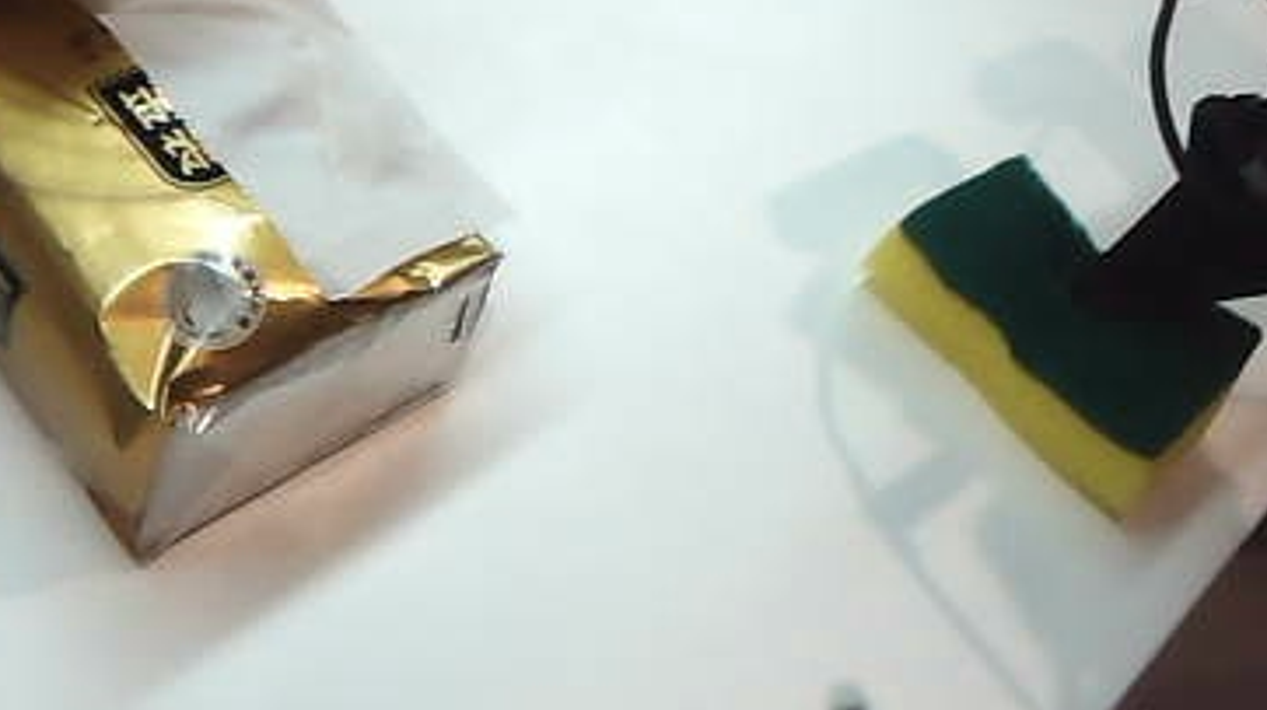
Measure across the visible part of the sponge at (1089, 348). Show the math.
Real span ≈ 10.4 cm
Opposite edges: (916, 207), (1198, 436)
Apparent span = √((1198 - 916)² + (436 - 207)²) = 363 px
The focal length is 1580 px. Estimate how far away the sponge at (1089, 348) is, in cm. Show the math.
Distance = focal length × real span / apparent span = 1580 × 10.4 / 363 = 45.3 cm
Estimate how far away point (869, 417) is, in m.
0.469
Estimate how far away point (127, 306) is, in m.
0.351
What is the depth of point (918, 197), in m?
0.545
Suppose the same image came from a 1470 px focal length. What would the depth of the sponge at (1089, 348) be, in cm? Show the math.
Distance = focal length × real span / apparent span = 1470 × 10.4 / 363 = 42.1 cm
